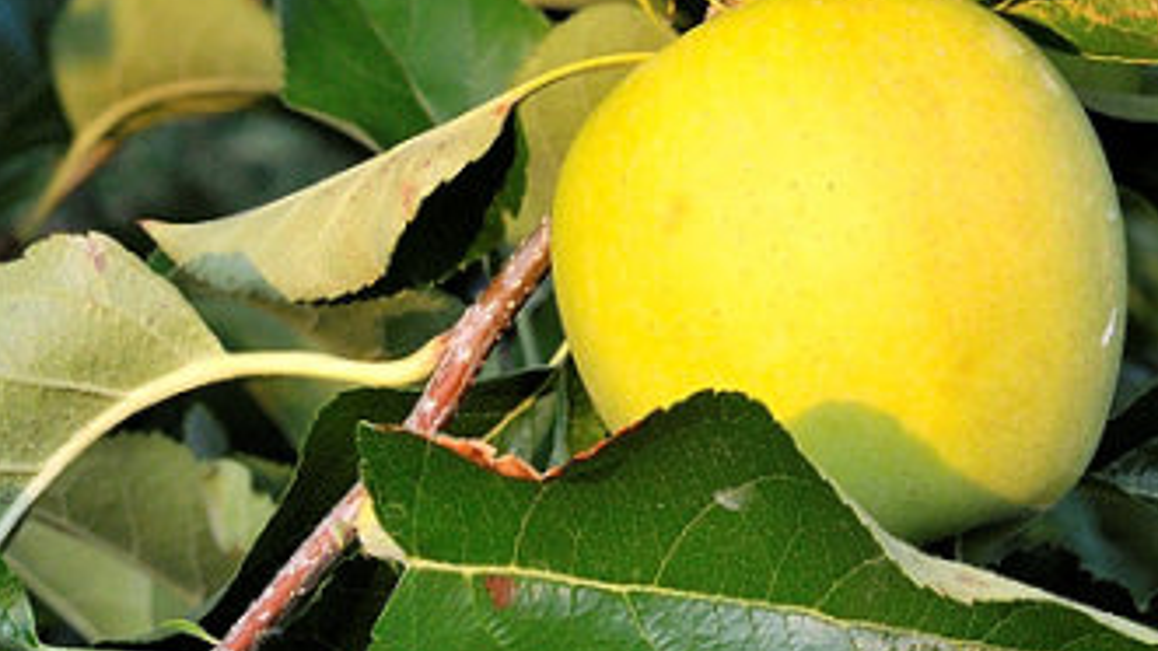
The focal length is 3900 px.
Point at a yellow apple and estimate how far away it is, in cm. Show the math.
Pixel: (855, 246)
Endpoints: (589, 120), (1114, 372)
Apparent size = √((1114 − 589)² + (372 − 120)²) = 582 px
Physical size ≈ 7.3 cm
Distance from the camera = focal length × physical size ÷ apparent size = 3900 × 7.3 ÷ 582 = 48.9 cm
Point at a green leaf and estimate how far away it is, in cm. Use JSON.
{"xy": [753, 607], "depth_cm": 43.8}
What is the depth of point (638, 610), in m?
0.45
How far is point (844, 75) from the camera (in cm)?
48.7
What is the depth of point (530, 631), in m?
0.44
